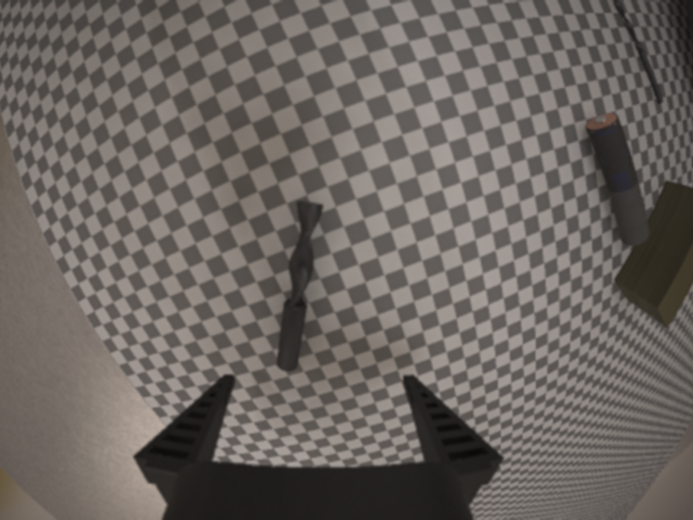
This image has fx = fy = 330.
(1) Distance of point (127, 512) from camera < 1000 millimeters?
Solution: no
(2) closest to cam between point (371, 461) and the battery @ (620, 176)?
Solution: the battery @ (620, 176)
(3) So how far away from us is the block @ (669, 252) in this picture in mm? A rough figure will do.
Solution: approximately 115 millimeters
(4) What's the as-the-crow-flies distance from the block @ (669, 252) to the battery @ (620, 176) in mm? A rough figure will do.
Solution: approximately 58 millimeters
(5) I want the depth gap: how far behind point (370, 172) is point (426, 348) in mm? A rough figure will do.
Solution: approximately 29 millimeters
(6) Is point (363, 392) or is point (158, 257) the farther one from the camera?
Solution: point (363, 392)
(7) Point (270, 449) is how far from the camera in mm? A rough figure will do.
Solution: approximately 170 millimeters
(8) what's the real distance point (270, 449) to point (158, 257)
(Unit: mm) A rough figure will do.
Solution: approximately 129 millimeters
